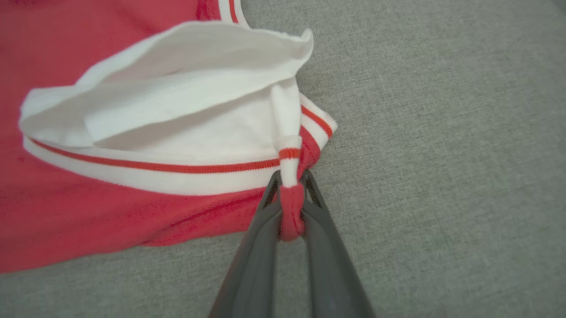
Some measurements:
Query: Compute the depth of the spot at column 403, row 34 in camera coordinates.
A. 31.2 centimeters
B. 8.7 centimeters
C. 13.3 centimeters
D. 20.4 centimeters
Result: C.
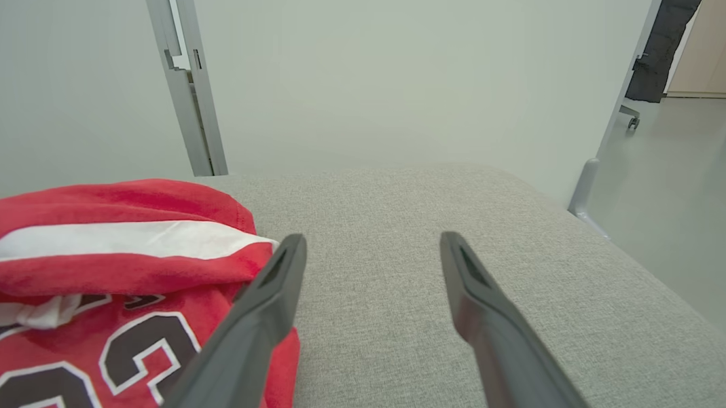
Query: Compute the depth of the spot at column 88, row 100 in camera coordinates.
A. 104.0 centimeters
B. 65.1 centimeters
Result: B.
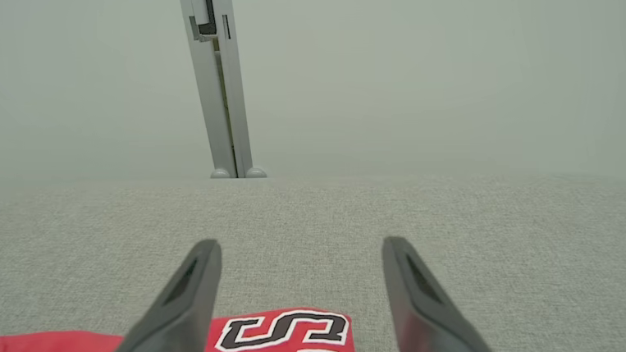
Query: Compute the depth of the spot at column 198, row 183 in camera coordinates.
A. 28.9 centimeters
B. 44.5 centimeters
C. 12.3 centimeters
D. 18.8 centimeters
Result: B.
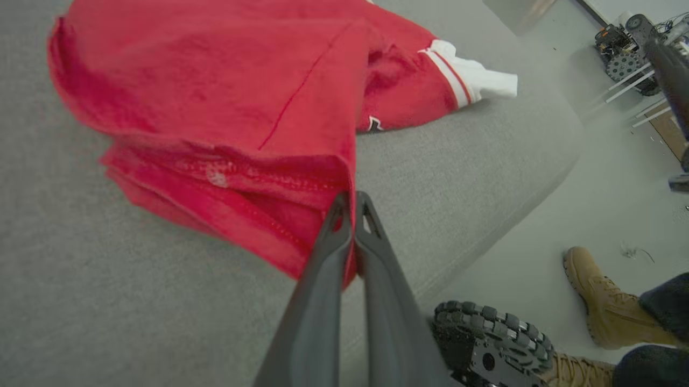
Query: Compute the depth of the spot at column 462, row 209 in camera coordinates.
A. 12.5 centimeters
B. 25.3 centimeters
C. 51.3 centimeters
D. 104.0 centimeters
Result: B.
